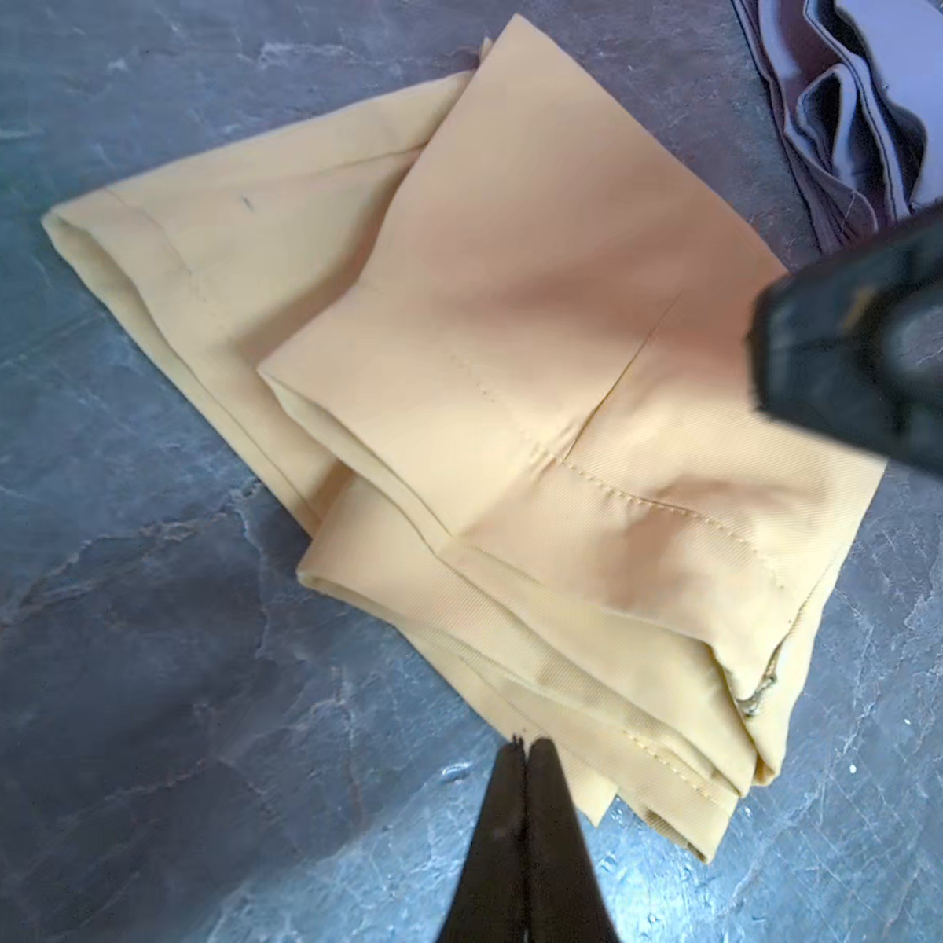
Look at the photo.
| width across the cloth @ 440,289 | 23.0 centimeters |
| the cloth @ 440,289 z distance from camera | 16.2 centimeters |
